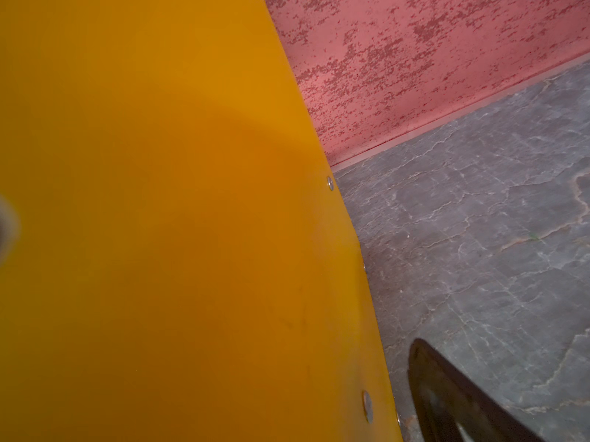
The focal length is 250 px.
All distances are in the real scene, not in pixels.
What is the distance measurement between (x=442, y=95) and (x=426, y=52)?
0.235ft

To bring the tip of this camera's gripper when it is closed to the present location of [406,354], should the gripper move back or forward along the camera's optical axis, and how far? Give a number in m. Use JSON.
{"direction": "forward", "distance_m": 0.137}

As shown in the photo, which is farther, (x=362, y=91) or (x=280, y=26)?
(x=362, y=91)

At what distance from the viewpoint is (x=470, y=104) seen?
0.360 meters

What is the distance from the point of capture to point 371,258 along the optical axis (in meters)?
0.294

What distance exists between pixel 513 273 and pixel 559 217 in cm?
7.0

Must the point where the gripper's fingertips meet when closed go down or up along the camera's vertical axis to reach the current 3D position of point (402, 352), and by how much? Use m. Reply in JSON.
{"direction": "down", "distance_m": 0.064}

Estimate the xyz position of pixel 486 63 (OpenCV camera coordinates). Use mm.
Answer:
(258, -200, 342)

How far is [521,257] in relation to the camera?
238mm

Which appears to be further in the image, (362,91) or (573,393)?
(362,91)

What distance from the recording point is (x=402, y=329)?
24.4cm

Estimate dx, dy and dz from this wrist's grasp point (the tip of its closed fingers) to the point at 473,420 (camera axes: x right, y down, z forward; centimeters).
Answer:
(4.9, -0.2, -3.1)

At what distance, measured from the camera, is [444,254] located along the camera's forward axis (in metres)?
0.266

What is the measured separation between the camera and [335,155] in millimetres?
412

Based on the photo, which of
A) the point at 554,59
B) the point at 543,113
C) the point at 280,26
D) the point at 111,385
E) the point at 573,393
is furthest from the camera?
the point at 554,59

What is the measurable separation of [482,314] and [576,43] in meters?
0.385

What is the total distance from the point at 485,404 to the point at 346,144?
37.1cm

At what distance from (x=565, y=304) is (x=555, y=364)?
4.7cm

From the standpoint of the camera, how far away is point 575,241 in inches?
9.01

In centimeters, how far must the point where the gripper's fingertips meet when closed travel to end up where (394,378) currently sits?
18.0

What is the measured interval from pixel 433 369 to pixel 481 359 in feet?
0.596

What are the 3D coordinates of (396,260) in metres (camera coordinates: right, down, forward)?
(0.112, 0.041, 0.282)

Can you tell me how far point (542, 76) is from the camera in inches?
13.21

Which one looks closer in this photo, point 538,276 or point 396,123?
point 538,276

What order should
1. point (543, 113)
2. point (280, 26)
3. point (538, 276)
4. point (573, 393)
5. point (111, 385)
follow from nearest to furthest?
point (111, 385)
point (573, 393)
point (538, 276)
point (280, 26)
point (543, 113)

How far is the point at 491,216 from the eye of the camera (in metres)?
0.267

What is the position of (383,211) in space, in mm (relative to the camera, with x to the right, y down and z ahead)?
(112, -12, 322)
